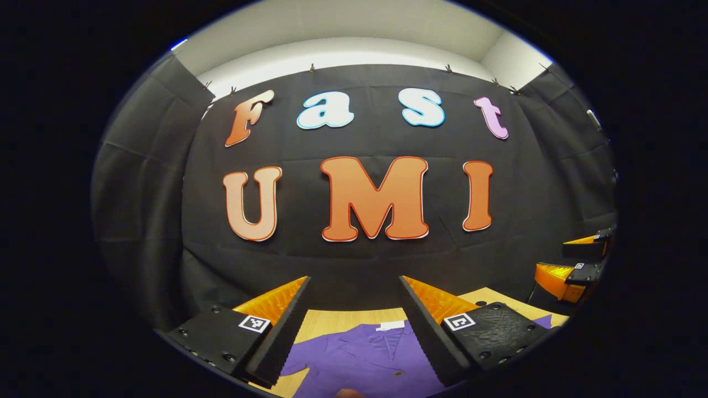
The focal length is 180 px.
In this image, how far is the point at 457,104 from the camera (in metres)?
0.646

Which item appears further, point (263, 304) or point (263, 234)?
point (263, 234)

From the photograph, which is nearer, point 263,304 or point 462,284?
point 263,304

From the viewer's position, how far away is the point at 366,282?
2.176 ft

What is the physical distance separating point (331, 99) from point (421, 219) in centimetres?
70.8

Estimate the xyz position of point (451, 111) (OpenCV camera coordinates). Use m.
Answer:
(0.469, -0.494, 0.643)

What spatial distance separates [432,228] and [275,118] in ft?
2.930

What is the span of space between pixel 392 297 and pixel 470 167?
2.391ft

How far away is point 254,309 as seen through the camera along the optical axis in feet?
0.261

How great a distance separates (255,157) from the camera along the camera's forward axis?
687mm

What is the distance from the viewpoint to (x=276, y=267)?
67.6 centimetres

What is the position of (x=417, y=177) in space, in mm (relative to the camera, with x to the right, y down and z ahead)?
(239, -107, 625)

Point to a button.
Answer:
[398, 373]

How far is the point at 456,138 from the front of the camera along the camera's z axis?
638mm

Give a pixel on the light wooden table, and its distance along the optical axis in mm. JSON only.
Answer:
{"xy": [337, 318], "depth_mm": 628}

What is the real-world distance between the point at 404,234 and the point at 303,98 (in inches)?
32.74

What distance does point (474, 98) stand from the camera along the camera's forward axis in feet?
2.125

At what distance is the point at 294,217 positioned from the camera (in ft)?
2.161
